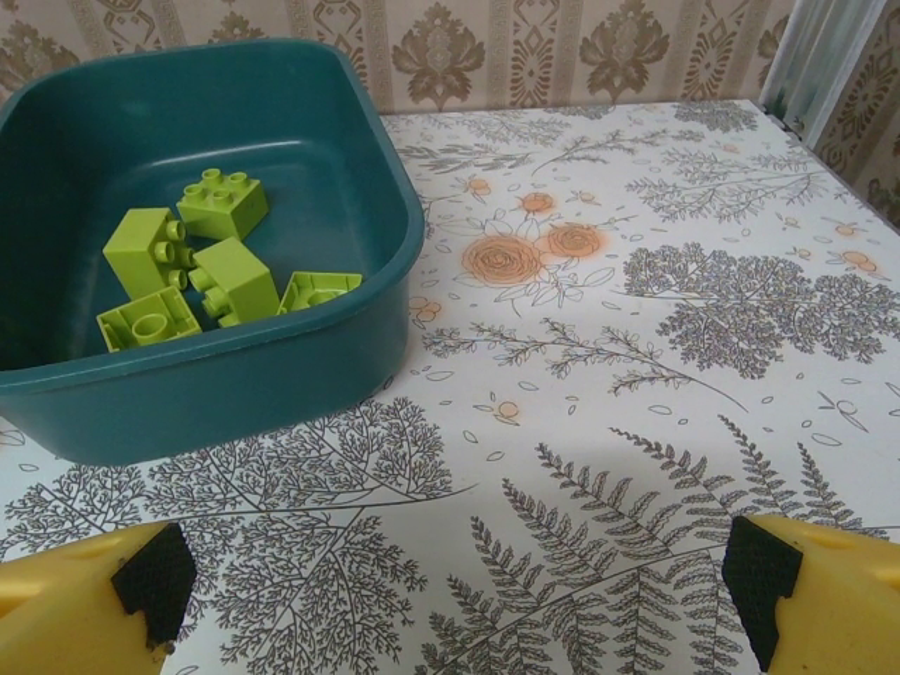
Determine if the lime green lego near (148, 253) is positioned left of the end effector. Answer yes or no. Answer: Yes.
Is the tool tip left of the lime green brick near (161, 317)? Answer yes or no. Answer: No.
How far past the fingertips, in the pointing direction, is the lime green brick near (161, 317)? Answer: Estimated 129 millimeters.
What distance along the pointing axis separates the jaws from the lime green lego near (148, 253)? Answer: 157 millimeters ahead.
